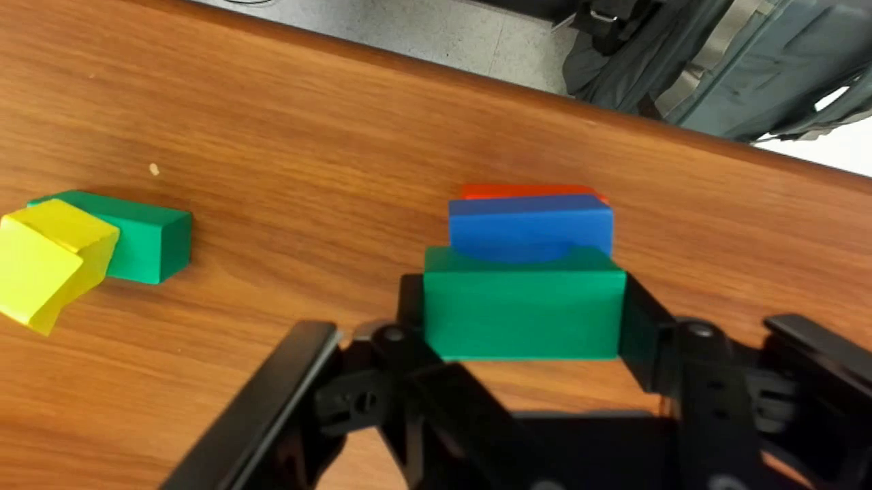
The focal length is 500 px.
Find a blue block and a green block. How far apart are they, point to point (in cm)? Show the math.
Blue block: pixel (531, 223), depth ≈ 17.1 cm
Green block: pixel (525, 309), depth ≈ 15.5 cm
Gap across the image ≈ 2.8 cm
Depth gap = 17.1 - 15.5 = 1.6 cm
Distance = sqrt(gap across the image^2 + depth gap^2) = sqrt(2.8^2 + 1.6^2) = 3.2 cm
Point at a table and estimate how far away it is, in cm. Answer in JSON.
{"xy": [272, 135], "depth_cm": 24.3}
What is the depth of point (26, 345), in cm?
27.0
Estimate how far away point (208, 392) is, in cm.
27.6
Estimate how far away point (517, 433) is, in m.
0.079
